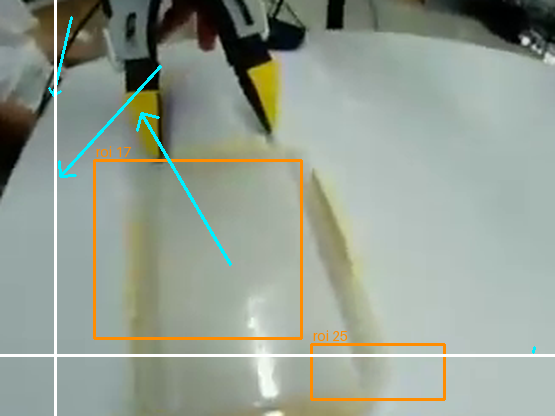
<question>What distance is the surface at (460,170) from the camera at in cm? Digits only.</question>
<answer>25.6</answer>
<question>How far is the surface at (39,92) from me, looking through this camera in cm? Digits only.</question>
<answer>53.9</answer>
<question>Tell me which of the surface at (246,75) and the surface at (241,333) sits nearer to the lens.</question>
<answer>surface at (241,333)</answer>
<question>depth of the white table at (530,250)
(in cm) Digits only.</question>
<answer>20.3</answer>
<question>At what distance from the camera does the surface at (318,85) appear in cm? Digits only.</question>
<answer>33.9</answer>
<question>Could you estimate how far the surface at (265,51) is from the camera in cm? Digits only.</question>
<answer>23.0</answer>
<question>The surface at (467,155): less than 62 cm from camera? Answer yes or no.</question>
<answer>Yes</answer>
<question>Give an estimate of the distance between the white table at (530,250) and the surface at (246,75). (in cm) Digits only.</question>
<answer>22.6</answer>
